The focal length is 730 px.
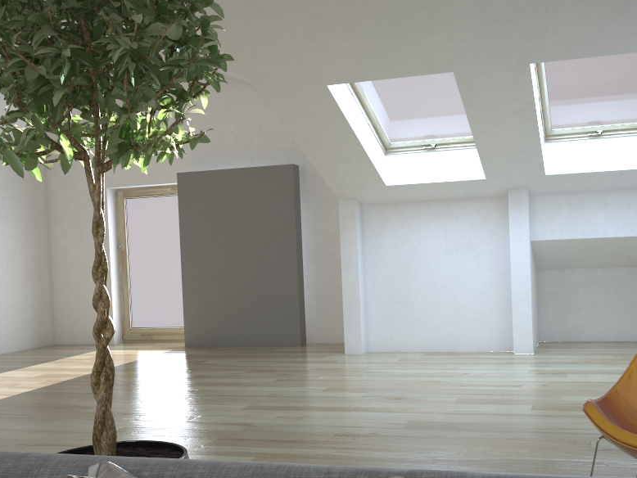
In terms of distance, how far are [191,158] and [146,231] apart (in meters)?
1.28

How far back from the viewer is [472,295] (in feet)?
25.2

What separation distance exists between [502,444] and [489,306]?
3828 millimetres

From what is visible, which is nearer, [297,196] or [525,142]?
[525,142]

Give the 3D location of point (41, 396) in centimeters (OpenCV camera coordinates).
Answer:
(-233, 133, 631)

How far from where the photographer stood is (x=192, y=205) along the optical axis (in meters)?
9.50

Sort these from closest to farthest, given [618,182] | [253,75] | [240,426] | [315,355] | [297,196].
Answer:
1. [240,426]
2. [253,75]
3. [618,182]
4. [315,355]
5. [297,196]

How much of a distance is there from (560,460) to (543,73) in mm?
3706

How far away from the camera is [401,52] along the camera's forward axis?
552 centimetres

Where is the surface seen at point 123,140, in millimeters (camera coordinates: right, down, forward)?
(-471, -238, 1831)

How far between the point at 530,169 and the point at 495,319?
1662 millimetres

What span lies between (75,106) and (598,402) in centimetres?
216

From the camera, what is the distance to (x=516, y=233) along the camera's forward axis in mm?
7364

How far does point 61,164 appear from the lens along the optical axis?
2098 mm

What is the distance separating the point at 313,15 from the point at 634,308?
16.4 ft

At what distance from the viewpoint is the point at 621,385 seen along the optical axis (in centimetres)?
291

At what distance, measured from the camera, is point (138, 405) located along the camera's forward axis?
18.6ft

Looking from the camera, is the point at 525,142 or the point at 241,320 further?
the point at 241,320

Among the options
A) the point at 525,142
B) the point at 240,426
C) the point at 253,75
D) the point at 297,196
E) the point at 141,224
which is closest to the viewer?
the point at 240,426

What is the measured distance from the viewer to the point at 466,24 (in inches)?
202

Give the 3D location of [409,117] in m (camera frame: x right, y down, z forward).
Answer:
(0.89, -1.18, 7.07)

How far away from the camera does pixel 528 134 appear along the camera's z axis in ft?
21.0

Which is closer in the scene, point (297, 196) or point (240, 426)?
point (240, 426)
